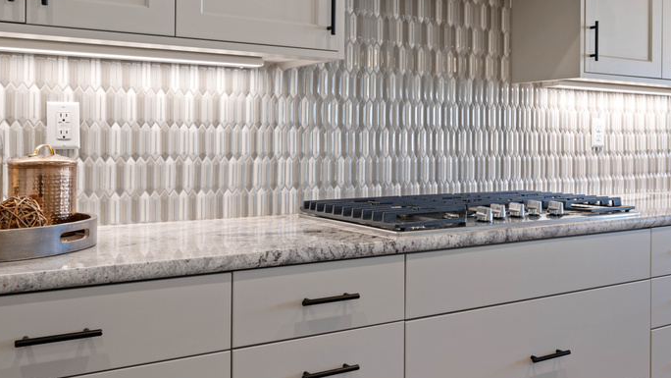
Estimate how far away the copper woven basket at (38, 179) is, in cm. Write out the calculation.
Endpoints: (47, 144), (47, 224)
Actual size ≈ 18.5 cm
Size in pixels = 224 - 144 = 80 px
Focal length ≈ 680 px
Depth = focal length · actual size / size in pixels = 680 · 18.5 / 80 = 157.2 cm
